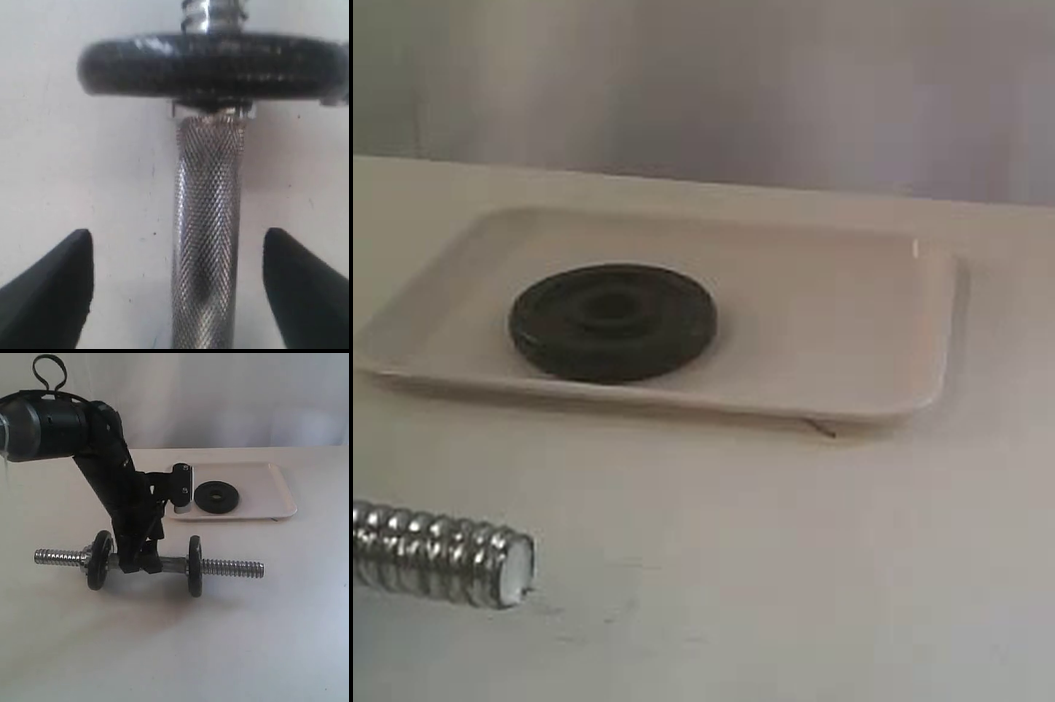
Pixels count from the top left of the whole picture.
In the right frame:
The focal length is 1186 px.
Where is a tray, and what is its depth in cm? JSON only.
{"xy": [815, 332], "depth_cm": 55.3}
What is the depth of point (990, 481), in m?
0.449
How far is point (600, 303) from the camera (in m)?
0.548
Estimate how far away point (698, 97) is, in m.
0.716
